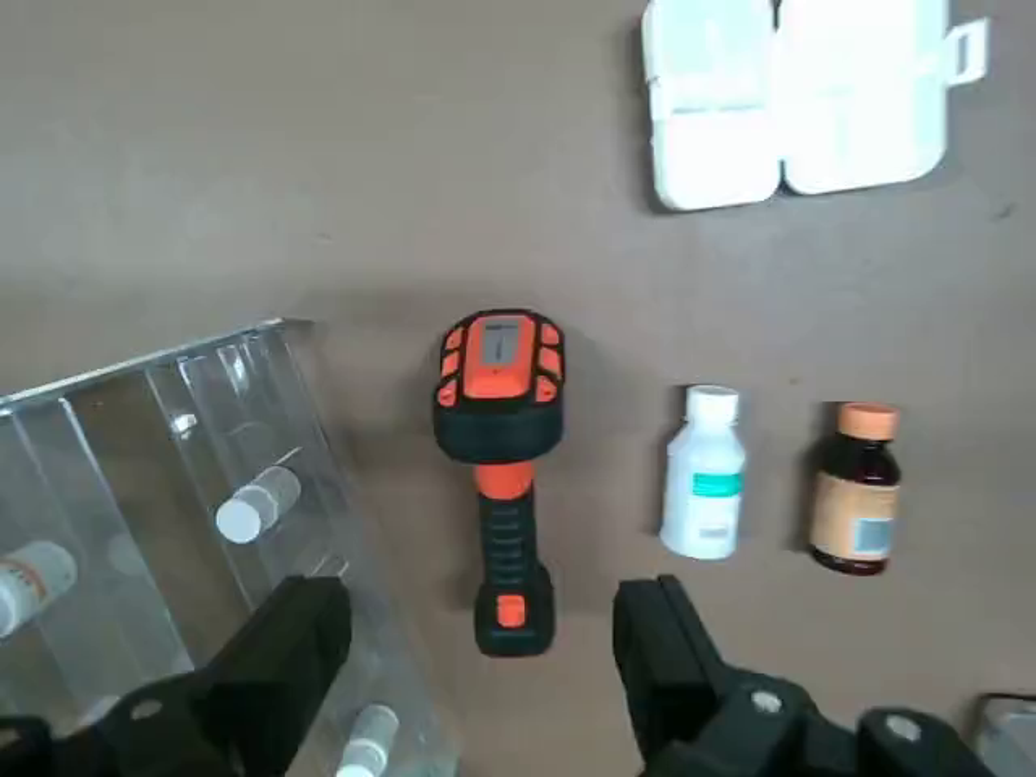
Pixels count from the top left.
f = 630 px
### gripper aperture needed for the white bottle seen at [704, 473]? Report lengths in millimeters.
44 millimeters

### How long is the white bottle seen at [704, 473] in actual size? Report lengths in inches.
4.1 inches

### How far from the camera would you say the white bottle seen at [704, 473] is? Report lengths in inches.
14.4 inches

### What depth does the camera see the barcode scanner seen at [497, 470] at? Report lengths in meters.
0.327 meters

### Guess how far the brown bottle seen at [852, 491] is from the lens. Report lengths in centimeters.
36.5 centimeters

